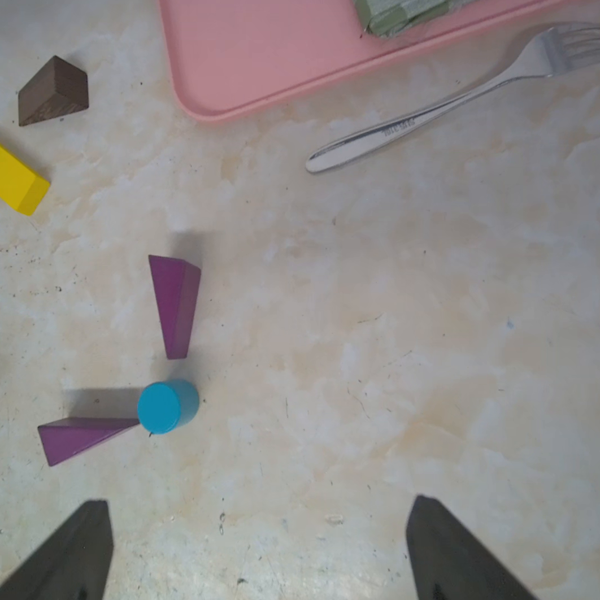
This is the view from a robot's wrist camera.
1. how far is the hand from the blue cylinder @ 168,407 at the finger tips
About 5.7 in.
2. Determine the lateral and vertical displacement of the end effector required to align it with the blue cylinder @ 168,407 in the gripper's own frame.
Left 2.3 in / down 2.8 in.
